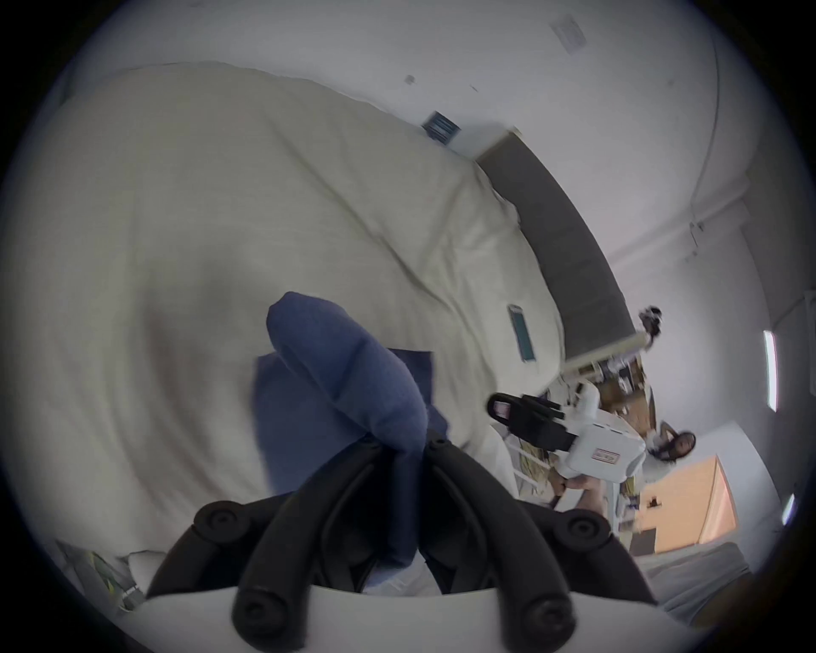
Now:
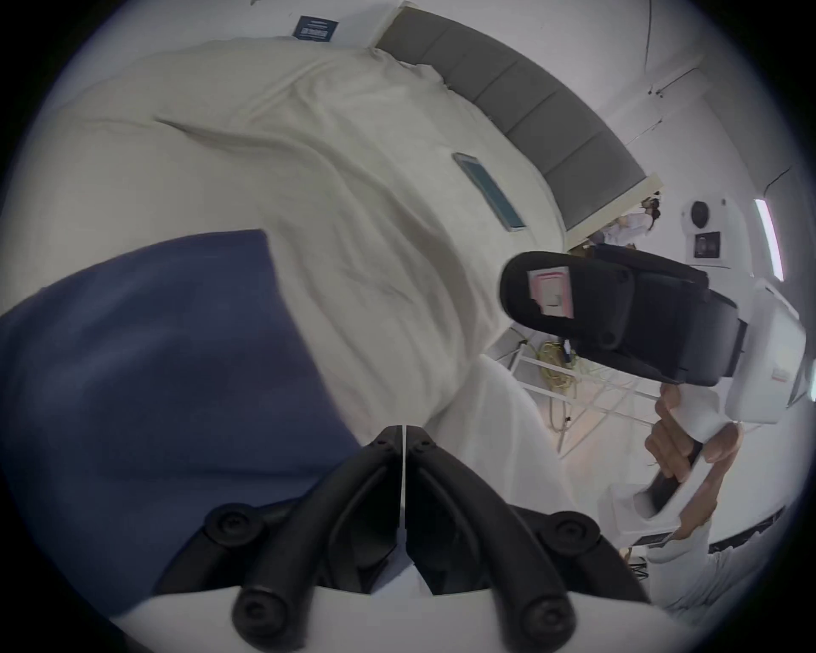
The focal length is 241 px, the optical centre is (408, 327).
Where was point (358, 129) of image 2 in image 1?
[470, 290]
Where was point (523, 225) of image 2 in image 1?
[533, 358]
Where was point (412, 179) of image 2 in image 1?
[486, 329]
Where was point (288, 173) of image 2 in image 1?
[445, 322]
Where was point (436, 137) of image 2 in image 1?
[503, 290]
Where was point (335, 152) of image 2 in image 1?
[462, 313]
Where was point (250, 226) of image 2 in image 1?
[433, 348]
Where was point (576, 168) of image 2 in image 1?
[587, 319]
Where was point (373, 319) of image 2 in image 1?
[464, 397]
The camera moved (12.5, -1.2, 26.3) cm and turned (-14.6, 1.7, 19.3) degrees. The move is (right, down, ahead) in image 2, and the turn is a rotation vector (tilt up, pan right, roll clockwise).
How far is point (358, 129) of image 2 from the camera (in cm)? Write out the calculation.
Same point in image 1: (470, 290)
Lens distortion: too large to triangulate
Depth by eye ≈ 21.7 cm
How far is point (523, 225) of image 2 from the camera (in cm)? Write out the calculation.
Same point in image 1: (533, 358)
Lens distortion: too large to triangulate
Depth by eye ≈ 37.3 cm
